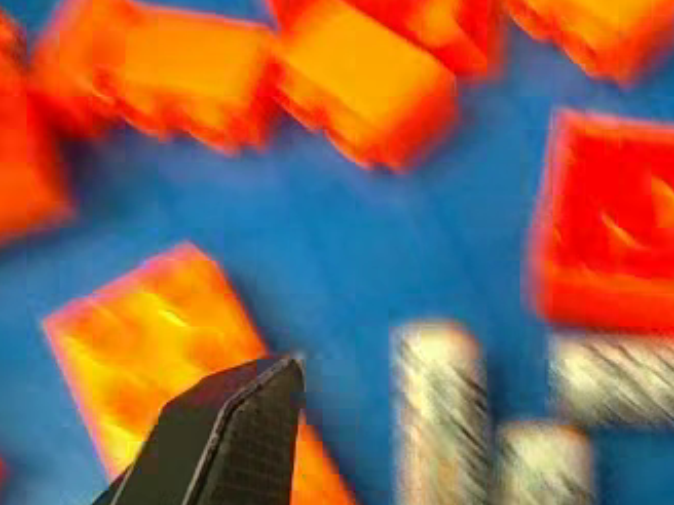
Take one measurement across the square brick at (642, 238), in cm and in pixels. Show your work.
Physical span ≈ 3.9 cm
Edge pixels: (631, 332), (657, 124)
Span in the image = √((657 - 631)² + (332 - 124)²) = 210 px
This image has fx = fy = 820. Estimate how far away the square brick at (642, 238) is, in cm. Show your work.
Depth = focal length × physical span / span in the image = 820 × 3.9 / 210 = 15.2 cm
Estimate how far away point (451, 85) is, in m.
0.168
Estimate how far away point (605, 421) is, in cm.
14.0
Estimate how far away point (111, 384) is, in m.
0.144
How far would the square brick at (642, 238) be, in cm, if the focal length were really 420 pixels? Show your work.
Depth = focal length × physical span / span in the image = 420 × 3.9 / 210 = 7.8 cm
